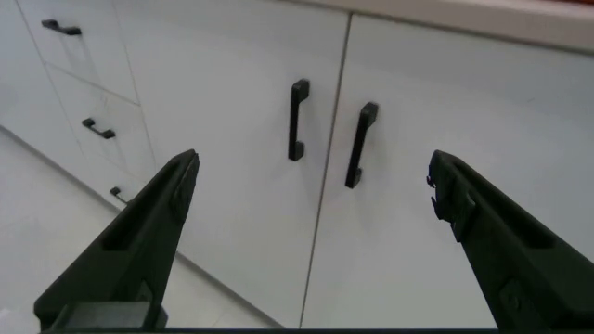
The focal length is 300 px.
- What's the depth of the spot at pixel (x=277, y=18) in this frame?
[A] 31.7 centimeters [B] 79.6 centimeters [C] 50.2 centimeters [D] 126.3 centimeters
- [A] 31.7 centimeters
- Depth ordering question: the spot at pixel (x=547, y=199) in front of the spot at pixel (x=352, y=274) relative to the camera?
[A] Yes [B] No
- [A] Yes
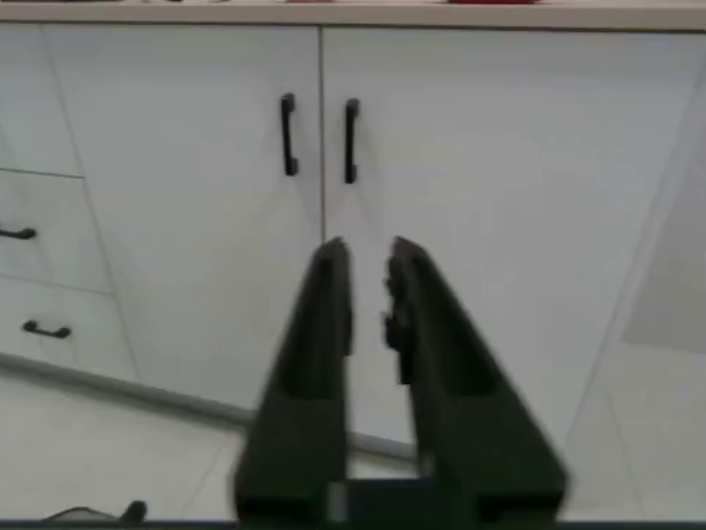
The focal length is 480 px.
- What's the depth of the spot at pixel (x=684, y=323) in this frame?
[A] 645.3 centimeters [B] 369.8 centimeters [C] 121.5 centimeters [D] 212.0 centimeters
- [C] 121.5 centimeters
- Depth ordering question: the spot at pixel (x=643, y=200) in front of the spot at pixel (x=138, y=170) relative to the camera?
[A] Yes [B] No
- [A] Yes
